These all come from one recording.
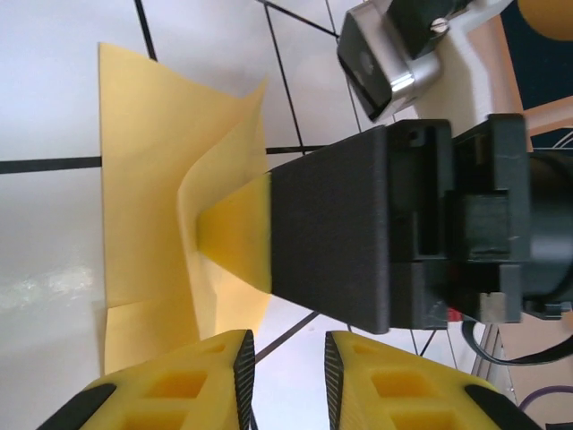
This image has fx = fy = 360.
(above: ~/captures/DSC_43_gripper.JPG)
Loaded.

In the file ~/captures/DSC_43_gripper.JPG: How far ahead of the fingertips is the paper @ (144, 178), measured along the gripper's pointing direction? Something like 6.4cm.
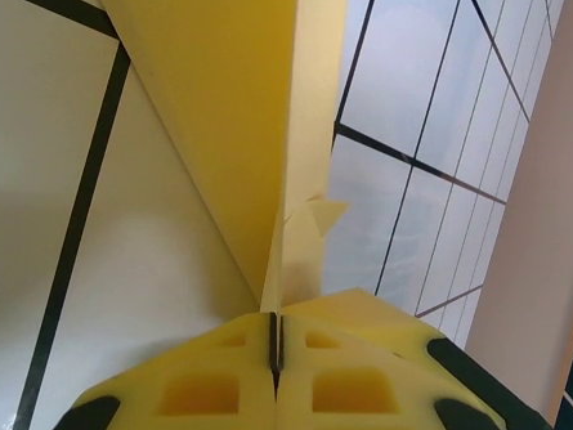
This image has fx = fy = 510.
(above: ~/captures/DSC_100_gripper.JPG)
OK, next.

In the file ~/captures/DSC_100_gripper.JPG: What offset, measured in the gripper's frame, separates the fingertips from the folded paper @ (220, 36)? Estimate: 1.3cm to the left, 4.4cm up and 5.1cm forward.
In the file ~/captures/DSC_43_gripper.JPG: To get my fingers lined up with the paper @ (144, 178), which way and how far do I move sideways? Estimate: 5.8cm to the left.
